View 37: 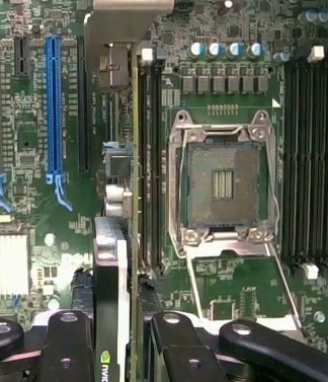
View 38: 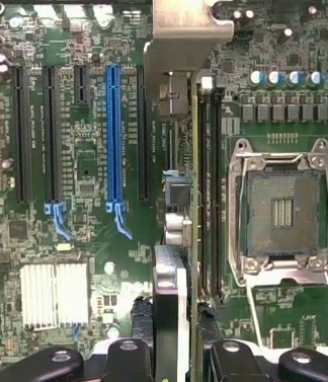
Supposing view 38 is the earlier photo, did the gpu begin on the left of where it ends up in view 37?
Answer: no
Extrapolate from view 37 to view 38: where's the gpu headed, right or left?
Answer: right
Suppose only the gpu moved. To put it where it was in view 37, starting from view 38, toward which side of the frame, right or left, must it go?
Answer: left
